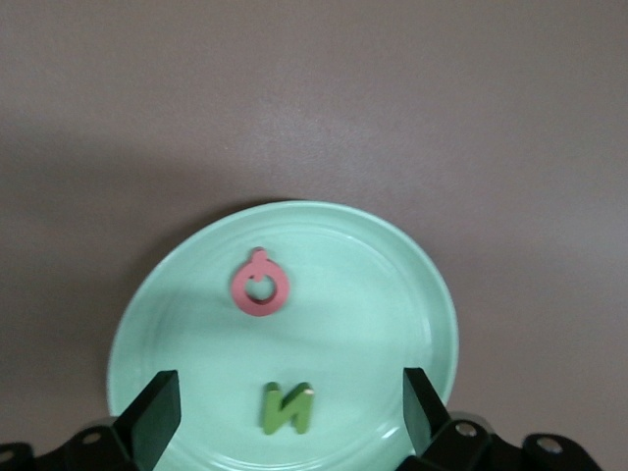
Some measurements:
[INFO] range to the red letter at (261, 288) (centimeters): 22
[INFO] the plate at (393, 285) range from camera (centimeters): 24
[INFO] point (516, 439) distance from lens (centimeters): 29
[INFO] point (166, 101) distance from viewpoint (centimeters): 20
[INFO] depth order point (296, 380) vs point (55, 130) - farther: point (296, 380)
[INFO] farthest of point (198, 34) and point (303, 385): point (303, 385)
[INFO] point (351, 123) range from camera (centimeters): 22
